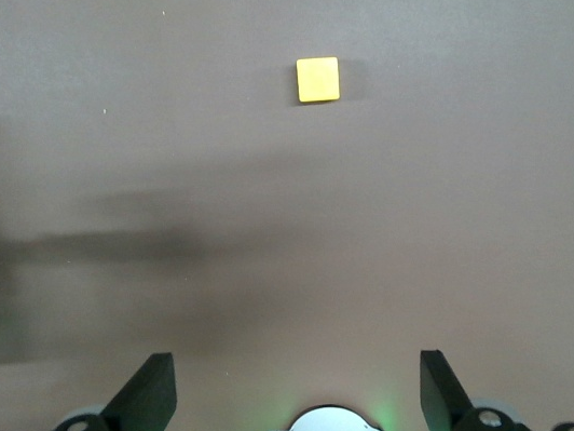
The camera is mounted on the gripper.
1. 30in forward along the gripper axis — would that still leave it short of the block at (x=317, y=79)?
No.
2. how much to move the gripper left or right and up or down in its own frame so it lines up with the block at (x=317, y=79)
Right by 0.2in, up by 6.9in.
